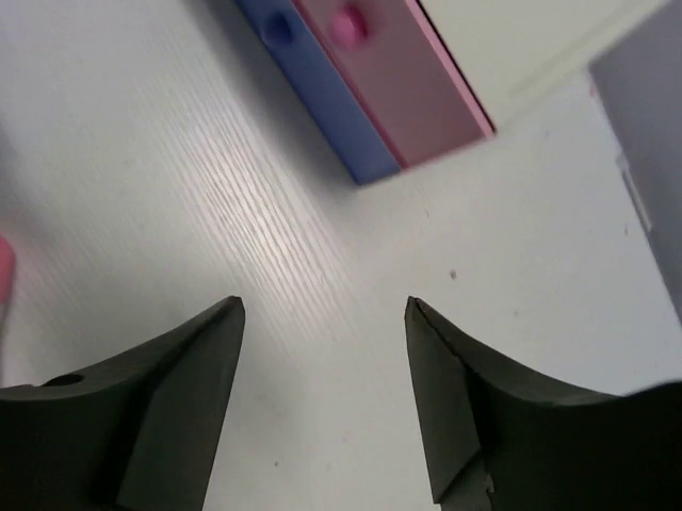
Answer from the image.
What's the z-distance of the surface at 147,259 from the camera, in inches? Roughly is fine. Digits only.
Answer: 11
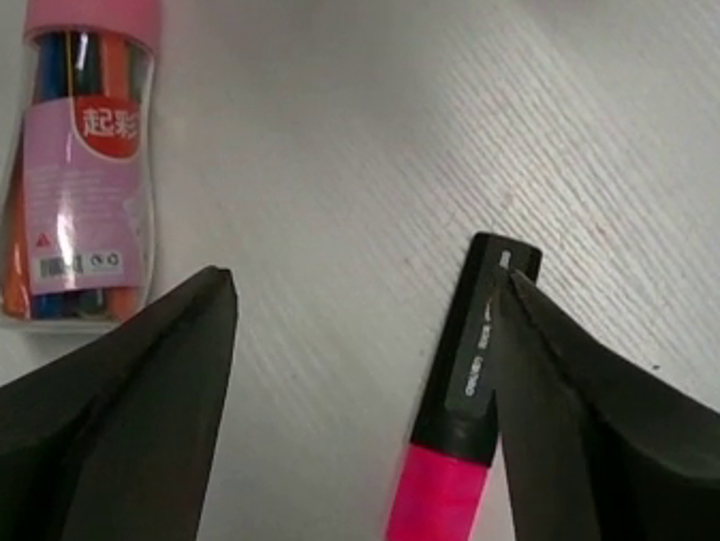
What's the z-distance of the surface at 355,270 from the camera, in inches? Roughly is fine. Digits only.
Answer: 11
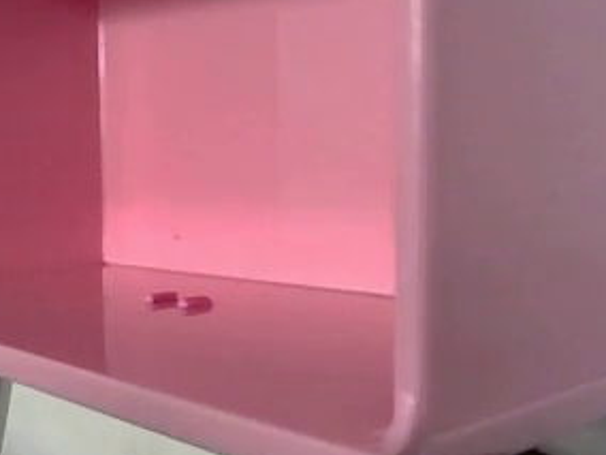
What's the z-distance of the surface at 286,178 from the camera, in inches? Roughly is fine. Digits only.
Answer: 7
